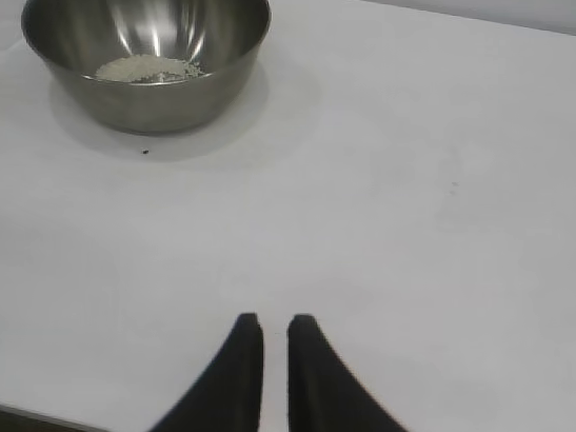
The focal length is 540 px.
Does this frame include the container? Write 1 for yes and 0 for no.
1
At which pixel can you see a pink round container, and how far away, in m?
can't see any pink round container
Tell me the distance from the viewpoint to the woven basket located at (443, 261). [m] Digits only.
not found
In this photo, does point (106, 111) lie less than 0.8 m from the point the shot was taken from? Write 1 for yes and 0 for no.
1
